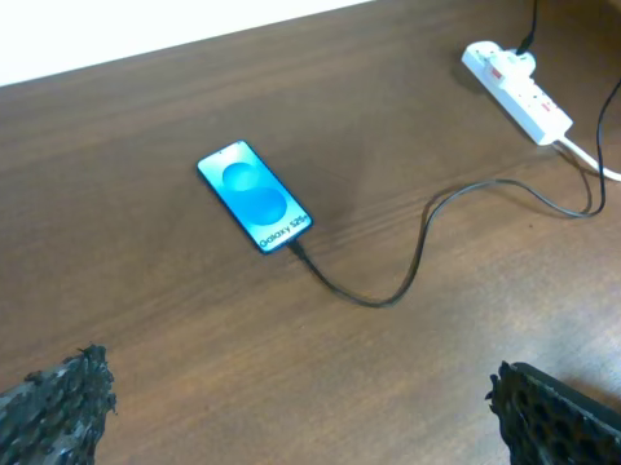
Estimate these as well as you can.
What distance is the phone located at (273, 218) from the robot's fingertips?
0.423 meters

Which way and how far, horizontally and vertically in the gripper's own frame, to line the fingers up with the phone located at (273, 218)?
left 0.045 meters, then down 0.138 meters

